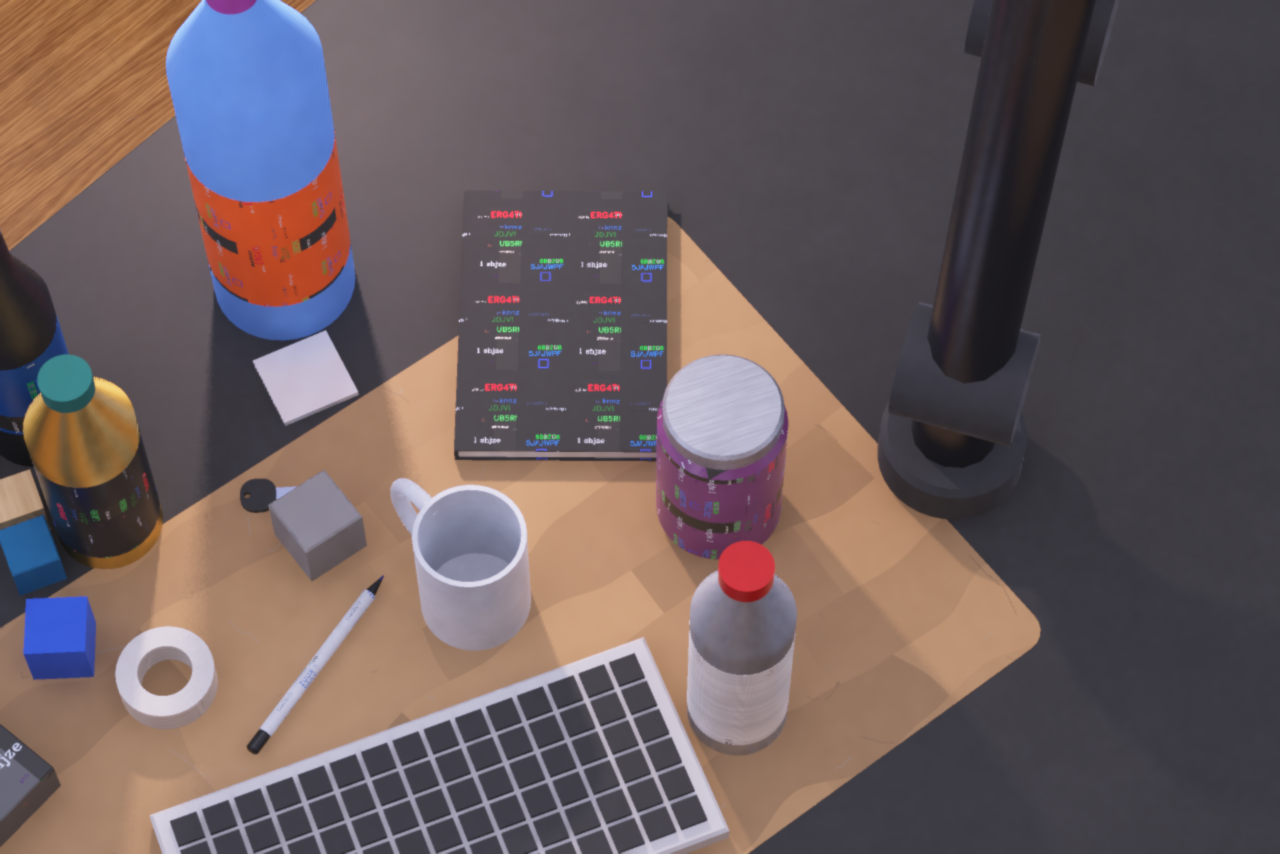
Query: Which is the more distant of the pen at (313,668) and the point at (164,112)?
Result: point at (164,112)
Query: Which is the more distant of the point at (1052,232) and the bottle at (740,652)?
Result: point at (1052,232)
Query: Please report the distance between the lens and the mug at (468,553). Use m. Number only.
Result: 1.86
Query: Please verify whether the lens is less than 1 metre from the point at (278,365). True or false?
Result: false
